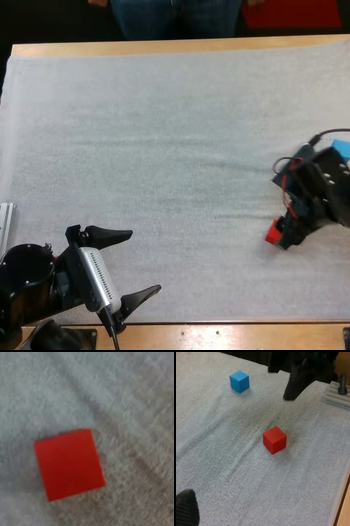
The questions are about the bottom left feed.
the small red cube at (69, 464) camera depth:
24.8 cm
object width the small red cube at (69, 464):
4.0 cm
